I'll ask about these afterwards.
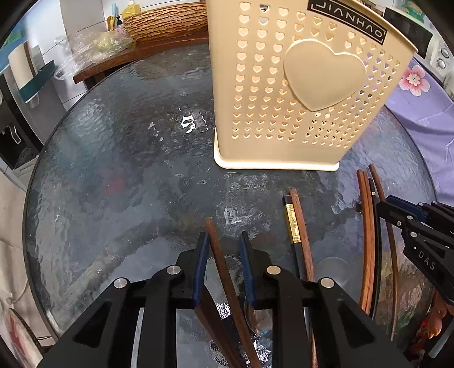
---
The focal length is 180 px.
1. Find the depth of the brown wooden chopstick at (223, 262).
0.115 m
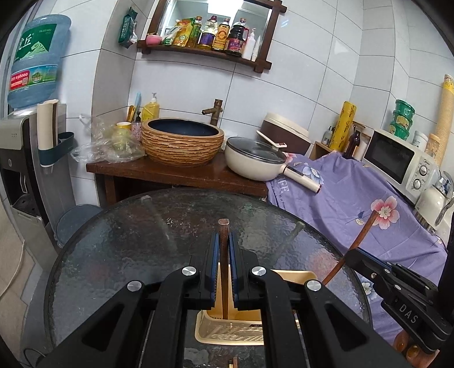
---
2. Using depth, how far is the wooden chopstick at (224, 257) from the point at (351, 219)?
0.784 m
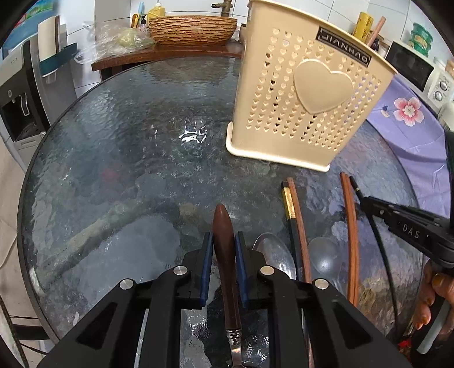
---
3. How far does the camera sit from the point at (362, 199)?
0.176 m
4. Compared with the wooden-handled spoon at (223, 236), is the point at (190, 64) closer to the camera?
no
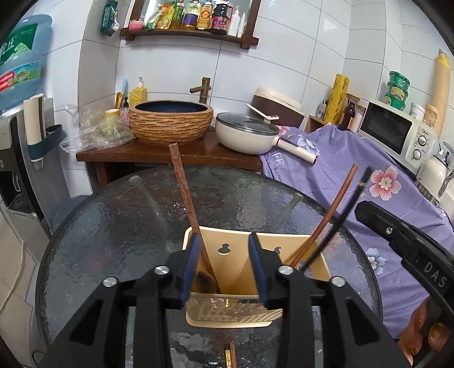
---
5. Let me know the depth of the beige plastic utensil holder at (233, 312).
0.146 m
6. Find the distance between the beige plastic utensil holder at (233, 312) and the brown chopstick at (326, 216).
0.140 m
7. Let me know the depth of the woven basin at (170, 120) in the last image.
0.590 m
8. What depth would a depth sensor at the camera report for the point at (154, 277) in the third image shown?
0.109 m
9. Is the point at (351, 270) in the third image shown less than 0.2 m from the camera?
yes
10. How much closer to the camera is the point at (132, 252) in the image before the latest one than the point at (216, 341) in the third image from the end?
0.083 m
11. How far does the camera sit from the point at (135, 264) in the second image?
0.305 m
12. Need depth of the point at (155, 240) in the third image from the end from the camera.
0.376 m
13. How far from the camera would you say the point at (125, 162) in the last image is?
0.730 m
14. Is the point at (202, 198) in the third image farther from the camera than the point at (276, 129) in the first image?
yes
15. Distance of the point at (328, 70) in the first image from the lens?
0.074 m
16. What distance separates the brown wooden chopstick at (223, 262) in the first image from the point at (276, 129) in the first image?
0.104 m
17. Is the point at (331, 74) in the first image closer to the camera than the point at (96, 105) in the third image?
yes
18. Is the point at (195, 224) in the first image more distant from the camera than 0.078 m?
yes
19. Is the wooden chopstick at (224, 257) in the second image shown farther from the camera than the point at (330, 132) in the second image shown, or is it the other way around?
the point at (330, 132) in the second image shown
